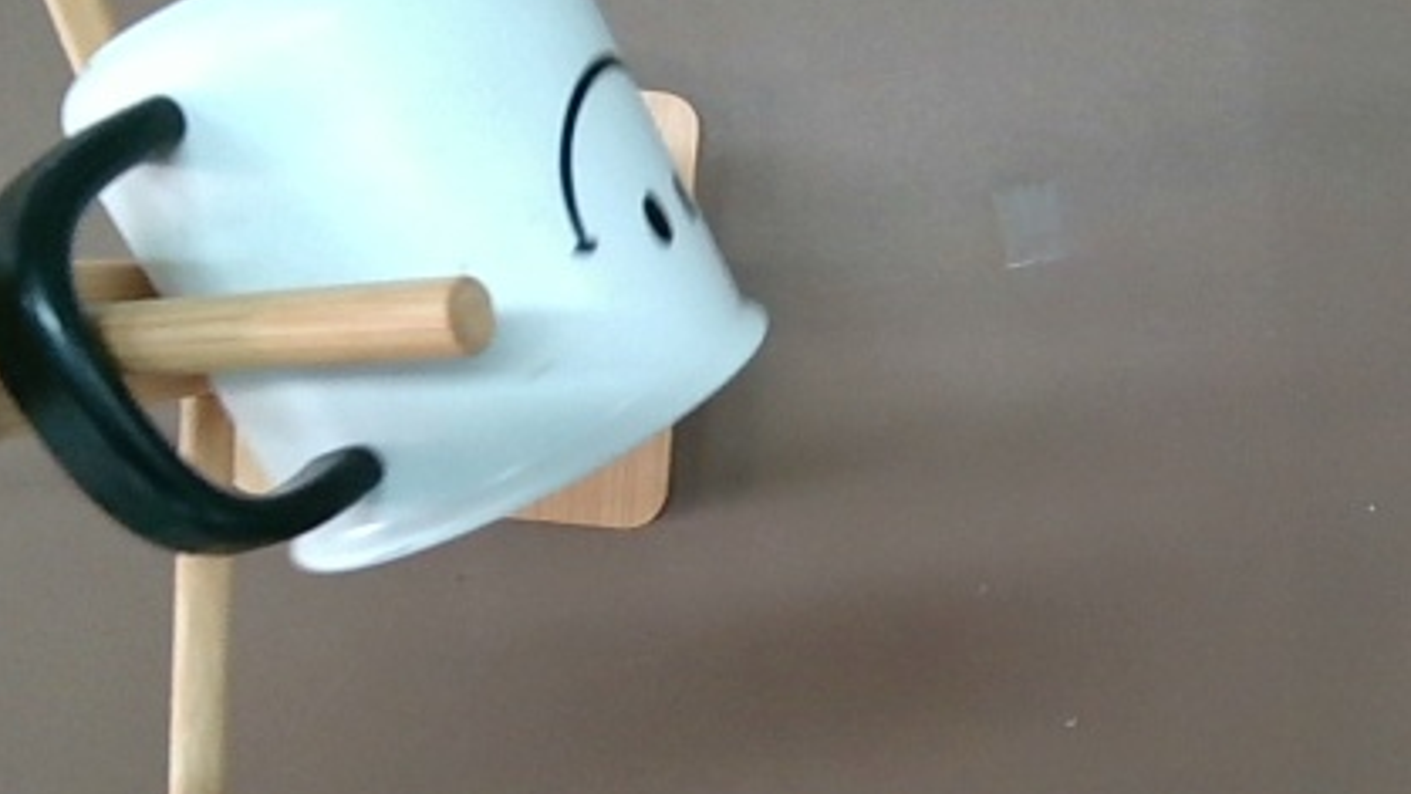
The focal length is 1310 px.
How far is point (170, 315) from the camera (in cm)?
19.8
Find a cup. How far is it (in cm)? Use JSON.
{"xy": [393, 103], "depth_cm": 20.2}
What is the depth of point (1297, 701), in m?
0.51
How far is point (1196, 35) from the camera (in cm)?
48.7
